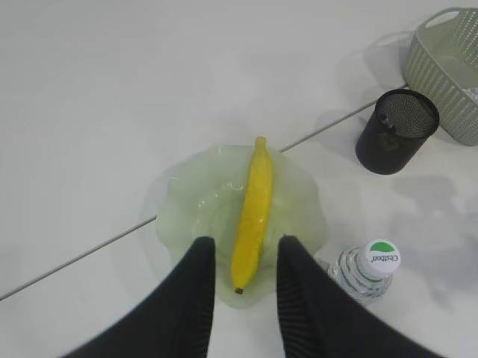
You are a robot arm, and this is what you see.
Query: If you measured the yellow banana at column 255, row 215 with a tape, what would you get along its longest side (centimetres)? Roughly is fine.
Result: The object referred to as the yellow banana at column 255, row 215 is roughly 19 cm long.
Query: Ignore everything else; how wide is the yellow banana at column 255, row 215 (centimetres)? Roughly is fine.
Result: The yellow banana at column 255, row 215 has a width of 4 cm.
